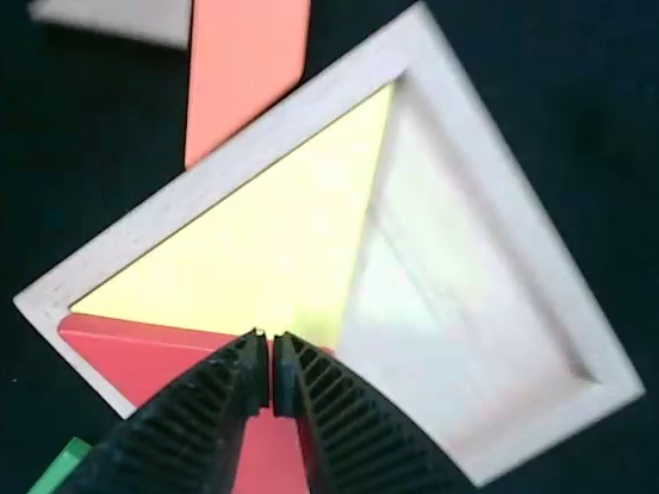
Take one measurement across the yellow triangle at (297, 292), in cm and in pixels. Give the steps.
True size ≈ 4.8 cm
Endpoints: (231, 197), (334, 344)
Size in the image = √((334 - 231)² + (344 - 197)²) = 179 px
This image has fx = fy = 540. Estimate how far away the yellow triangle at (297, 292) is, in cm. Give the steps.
Distance = focal length × true size / size in the image = 540 × 4.8 / 179 = 14.5 cm
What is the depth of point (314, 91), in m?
0.129
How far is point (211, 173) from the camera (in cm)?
13.3
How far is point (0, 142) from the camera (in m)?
0.130
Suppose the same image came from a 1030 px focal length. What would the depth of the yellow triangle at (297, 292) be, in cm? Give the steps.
Distance = focal length × true size / size in the image = 1030 × 4.8 / 179 = 27.6 cm
